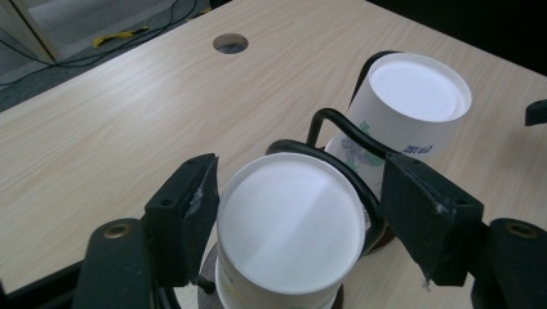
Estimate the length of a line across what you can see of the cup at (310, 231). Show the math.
True span: about 4.4 cm
Edge pixels: (218, 231), (364, 231)
Apparent span = 364 - 218 = 146 px
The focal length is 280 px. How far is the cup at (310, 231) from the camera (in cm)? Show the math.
Distance = focal length * true span / apparent span = 280 * 4.4 / 146 = 8.4 cm
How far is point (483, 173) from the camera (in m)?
0.289
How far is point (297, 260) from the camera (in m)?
0.080
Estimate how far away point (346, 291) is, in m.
0.217
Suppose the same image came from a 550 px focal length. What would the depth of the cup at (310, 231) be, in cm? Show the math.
Distance = focal length * true span / apparent span = 550 * 4.4 / 146 = 16.6 cm
